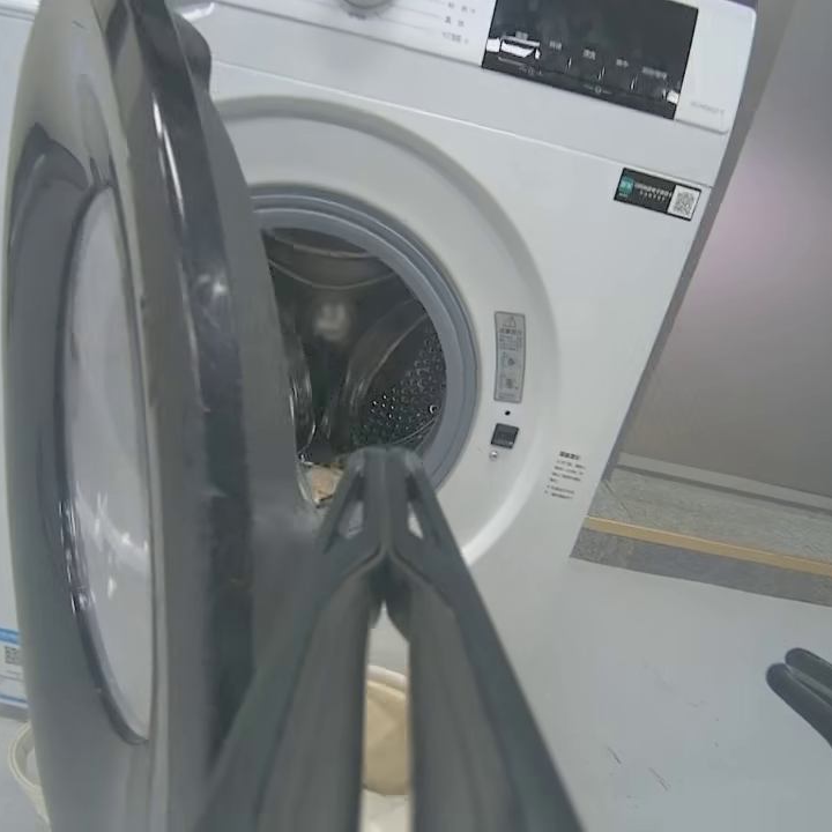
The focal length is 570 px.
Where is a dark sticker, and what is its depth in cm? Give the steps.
Position in the image: (648, 192)
Edges: (617, 183), (697, 205)
Span in pixels = √((697 - 617)² + (205 - 183)²) = 83 px
Real span ≈ 6.8 cm
Depth = focal length × real span / span in pixels = 570 × 6.8 / 83 = 46.7 cm
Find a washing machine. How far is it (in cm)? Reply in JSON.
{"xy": [355, 200], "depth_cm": 45.9}
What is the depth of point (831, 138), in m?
1.228
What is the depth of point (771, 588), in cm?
127.9
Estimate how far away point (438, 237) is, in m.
0.469
